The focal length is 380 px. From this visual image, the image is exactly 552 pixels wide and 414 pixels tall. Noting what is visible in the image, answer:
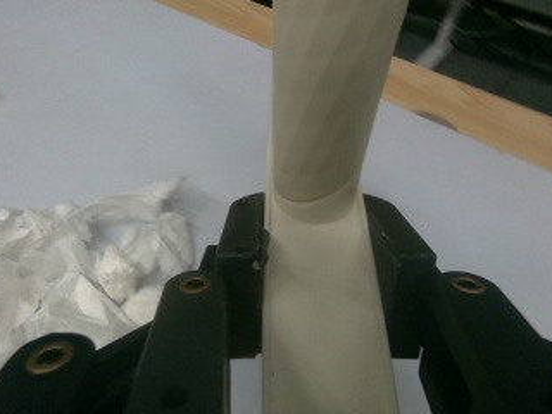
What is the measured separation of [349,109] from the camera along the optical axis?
0.225ft

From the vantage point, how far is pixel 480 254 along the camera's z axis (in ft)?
0.672

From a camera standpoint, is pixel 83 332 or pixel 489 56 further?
pixel 489 56

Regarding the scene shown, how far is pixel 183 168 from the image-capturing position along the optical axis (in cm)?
22.6

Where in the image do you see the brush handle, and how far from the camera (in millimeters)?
[330, 173], 84 millimeters

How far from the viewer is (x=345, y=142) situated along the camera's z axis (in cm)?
7.6

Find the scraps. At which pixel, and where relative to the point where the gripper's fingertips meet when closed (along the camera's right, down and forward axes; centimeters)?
(54, 266), offset (-11.6, 2.0, 6.8)

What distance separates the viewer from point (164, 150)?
0.234 m

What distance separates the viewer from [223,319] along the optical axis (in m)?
0.064

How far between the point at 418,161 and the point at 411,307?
184 mm

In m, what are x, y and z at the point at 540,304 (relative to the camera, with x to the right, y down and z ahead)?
(0.134, 0.049, 0.190)

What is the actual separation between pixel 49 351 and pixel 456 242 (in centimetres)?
20.2

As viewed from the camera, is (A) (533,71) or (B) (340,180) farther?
(A) (533,71)

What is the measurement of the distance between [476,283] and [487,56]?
1.819 m

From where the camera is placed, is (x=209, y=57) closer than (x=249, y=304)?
No

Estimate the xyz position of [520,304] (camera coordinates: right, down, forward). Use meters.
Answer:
(0.123, 0.049, 0.189)

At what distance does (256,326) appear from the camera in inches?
3.20

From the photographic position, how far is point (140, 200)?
0.686 feet
